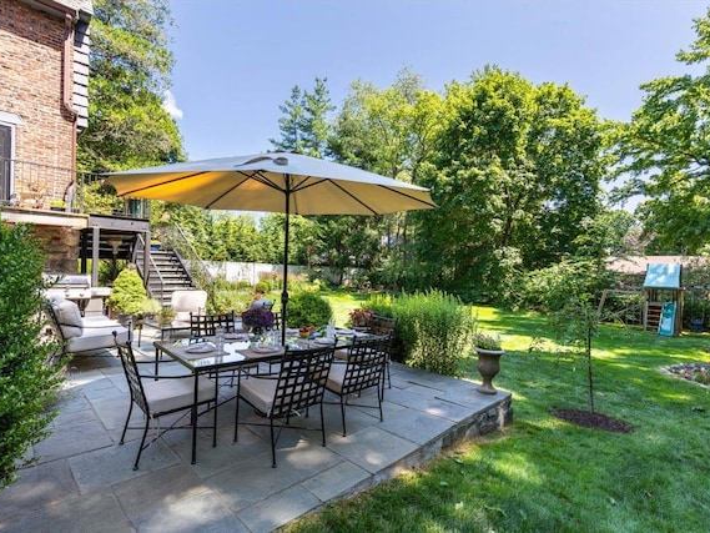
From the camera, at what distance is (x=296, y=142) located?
24.8 m

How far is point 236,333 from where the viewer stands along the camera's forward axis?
13.7 feet

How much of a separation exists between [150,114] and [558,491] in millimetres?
17349

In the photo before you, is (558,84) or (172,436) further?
(558,84)

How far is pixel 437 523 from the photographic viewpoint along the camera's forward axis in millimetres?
2269

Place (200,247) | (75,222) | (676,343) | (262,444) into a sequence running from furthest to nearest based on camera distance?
(200,247) → (676,343) → (75,222) → (262,444)

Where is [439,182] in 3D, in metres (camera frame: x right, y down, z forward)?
(3.56, -3.49, 15.45)

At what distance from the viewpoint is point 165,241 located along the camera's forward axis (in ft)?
38.8

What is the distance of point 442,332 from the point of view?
501cm

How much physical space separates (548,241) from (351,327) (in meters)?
13.5

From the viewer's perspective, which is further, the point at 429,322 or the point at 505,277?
the point at 505,277

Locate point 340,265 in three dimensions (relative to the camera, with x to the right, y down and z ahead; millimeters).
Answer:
(-875, -74, 22236)

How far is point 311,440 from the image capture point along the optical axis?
121 inches

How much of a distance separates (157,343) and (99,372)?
198cm

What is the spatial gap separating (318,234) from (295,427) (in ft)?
61.3

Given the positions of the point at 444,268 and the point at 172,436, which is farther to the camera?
the point at 444,268

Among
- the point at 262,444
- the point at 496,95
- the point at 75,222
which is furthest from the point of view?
the point at 496,95

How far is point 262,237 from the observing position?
2057cm

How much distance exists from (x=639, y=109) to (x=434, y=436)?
1404cm

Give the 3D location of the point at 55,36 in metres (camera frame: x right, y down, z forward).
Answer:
(-6.48, -4.98, 8.15)

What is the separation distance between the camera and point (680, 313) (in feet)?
35.0

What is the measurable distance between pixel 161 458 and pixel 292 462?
0.94 metres

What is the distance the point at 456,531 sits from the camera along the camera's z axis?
221cm
